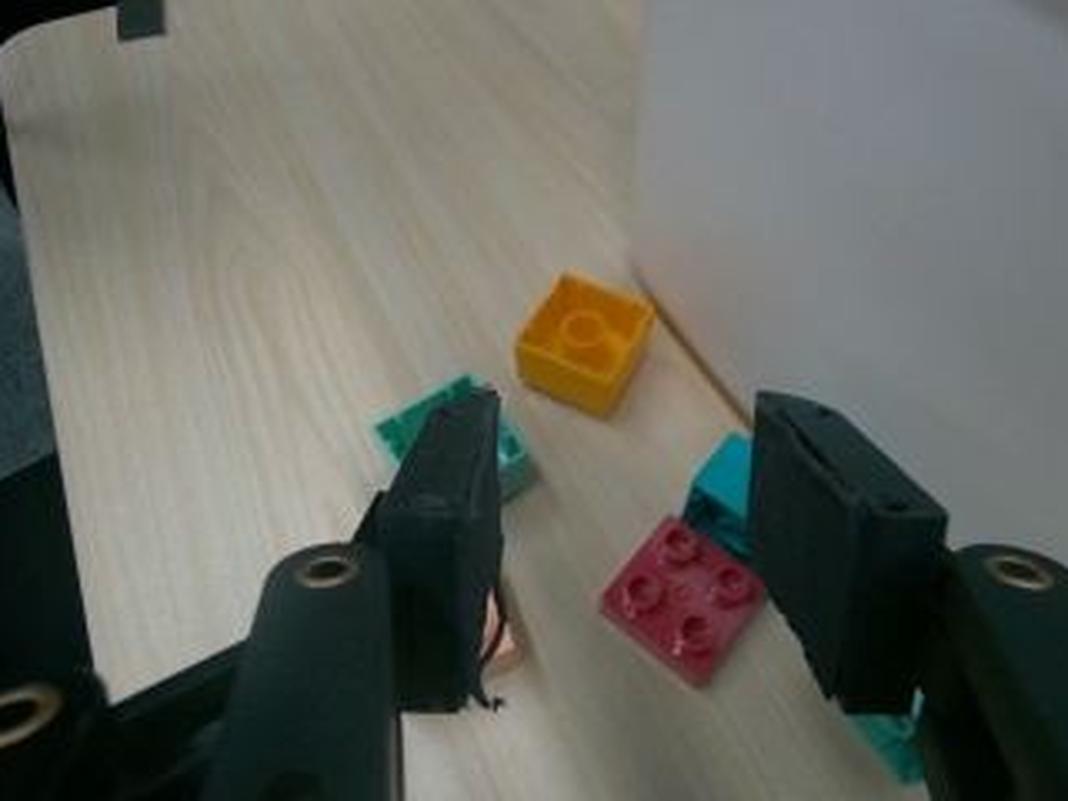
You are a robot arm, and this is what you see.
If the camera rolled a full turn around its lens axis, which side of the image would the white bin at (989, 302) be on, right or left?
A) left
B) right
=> B)
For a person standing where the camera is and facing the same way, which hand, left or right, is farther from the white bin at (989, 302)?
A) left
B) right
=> A)
